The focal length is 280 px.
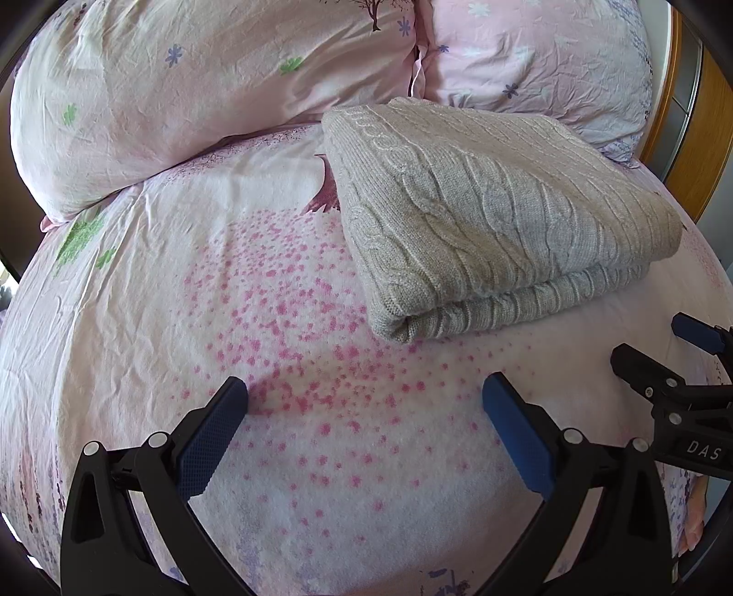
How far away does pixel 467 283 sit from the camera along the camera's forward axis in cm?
10.2

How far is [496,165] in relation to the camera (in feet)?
0.366

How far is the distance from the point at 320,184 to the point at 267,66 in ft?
0.506

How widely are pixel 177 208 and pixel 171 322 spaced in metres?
0.121

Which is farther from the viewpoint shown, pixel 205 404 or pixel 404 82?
pixel 404 82

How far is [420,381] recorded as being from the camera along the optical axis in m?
0.113

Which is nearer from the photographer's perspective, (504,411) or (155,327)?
(504,411)

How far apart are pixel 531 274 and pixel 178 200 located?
0.868 ft

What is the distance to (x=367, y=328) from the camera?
128mm

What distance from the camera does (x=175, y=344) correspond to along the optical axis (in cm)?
12.3

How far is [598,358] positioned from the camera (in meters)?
0.113

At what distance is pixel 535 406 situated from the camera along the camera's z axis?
3.15 inches

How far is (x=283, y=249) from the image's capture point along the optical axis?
159 millimetres

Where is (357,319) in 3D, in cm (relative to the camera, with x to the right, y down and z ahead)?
(-0.4, 0.9, 13.1)

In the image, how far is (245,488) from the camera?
0.085 metres

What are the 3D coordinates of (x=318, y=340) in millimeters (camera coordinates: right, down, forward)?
(-21, 18, 125)

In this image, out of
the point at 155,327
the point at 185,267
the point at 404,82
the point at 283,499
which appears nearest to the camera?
the point at 283,499

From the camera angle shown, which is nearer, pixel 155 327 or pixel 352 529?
pixel 352 529

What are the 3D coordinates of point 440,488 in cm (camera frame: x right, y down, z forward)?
(2.8, 7.0, 8.6)

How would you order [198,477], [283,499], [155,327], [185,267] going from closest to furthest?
1. [198,477]
2. [283,499]
3. [155,327]
4. [185,267]

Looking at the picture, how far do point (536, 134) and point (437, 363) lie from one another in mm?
200

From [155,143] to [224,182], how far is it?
0.122m

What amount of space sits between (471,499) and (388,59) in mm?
376
